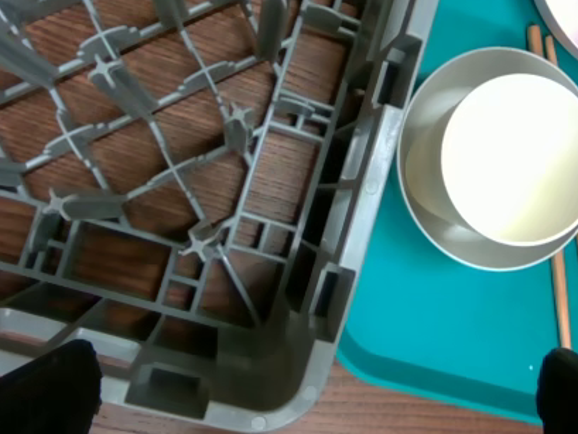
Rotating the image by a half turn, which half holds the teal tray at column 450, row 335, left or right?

Left.

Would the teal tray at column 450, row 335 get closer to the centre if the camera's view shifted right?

Yes.

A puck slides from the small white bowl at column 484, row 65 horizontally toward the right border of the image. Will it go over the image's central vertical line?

No.

